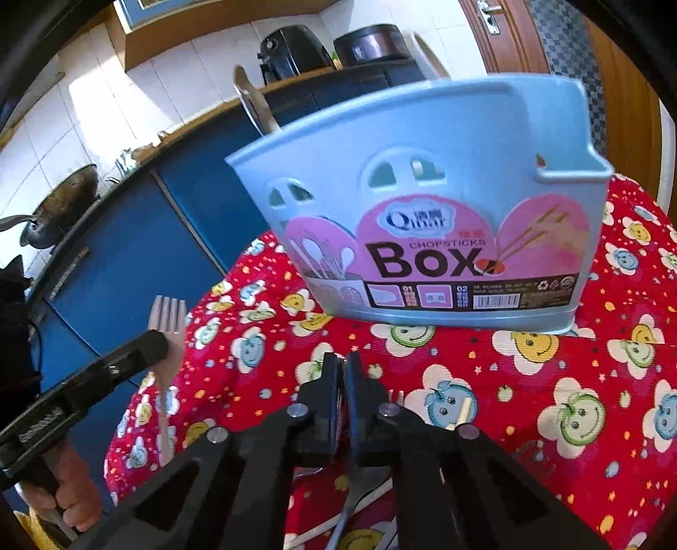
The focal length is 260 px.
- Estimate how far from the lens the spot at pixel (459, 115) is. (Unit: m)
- 0.064 meters
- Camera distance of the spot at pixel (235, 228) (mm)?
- 569 millimeters
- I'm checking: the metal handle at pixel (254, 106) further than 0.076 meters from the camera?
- Yep
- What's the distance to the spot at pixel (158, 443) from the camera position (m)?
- 0.164 meters
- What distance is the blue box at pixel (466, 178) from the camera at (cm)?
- 8.0 centimeters
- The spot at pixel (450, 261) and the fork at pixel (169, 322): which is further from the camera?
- The fork at pixel (169, 322)
